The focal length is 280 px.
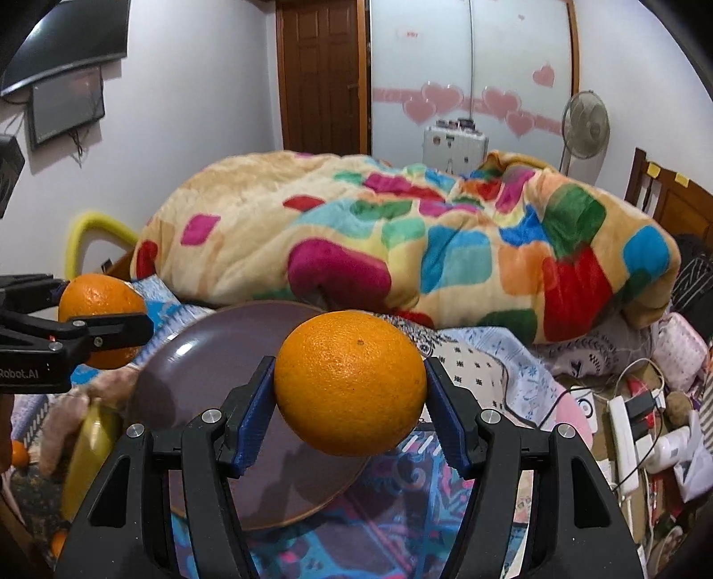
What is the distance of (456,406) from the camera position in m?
0.078

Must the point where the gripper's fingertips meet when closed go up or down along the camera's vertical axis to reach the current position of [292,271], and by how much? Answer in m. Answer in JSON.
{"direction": "up", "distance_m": 0.071}

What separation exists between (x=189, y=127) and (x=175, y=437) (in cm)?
193.1

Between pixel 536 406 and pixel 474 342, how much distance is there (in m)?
0.131

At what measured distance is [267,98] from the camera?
2066 mm

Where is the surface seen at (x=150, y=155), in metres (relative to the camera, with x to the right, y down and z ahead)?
(-1.093, -0.774, 1.080)

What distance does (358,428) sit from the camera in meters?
0.085

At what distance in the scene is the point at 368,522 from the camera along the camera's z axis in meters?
0.116

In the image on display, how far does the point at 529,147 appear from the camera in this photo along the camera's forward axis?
4.581ft

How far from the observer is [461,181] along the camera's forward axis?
0.828 metres

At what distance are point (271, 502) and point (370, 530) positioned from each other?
58mm

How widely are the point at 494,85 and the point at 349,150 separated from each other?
1.449m

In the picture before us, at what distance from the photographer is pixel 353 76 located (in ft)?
6.084

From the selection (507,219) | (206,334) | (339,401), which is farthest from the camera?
(507,219)

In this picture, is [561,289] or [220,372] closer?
[220,372]

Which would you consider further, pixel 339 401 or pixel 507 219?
pixel 507 219

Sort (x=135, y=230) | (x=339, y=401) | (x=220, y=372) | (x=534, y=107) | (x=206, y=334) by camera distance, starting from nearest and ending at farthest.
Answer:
(x=339, y=401) → (x=220, y=372) → (x=206, y=334) → (x=135, y=230) → (x=534, y=107)

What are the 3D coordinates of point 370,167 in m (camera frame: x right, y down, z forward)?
(0.073, -0.425, 0.844)

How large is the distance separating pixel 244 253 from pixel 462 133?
140.6 centimetres

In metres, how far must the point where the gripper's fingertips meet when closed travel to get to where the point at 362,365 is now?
0.038

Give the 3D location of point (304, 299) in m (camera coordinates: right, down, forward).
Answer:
(-0.066, 0.006, 0.410)

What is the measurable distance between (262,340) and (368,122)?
1.872 meters

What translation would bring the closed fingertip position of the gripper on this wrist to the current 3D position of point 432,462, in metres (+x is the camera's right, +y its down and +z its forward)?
(0.051, 0.067, 0.013)

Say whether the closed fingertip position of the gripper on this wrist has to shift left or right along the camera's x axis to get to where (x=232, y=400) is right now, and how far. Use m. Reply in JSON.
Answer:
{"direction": "left", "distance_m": 0.039}

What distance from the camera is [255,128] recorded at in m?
2.033

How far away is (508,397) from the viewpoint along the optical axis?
11.74 inches

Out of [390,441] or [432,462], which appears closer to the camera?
[390,441]
